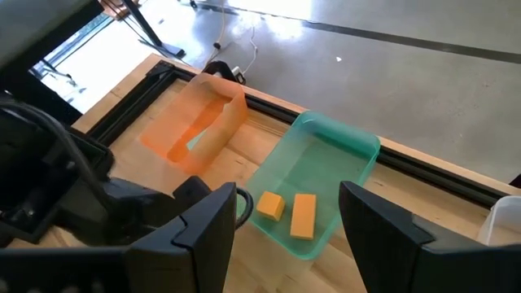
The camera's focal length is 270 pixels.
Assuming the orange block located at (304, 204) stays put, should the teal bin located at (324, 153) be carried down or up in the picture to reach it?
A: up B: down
B
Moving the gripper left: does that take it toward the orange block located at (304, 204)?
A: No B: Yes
A
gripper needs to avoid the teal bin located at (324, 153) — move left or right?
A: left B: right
A
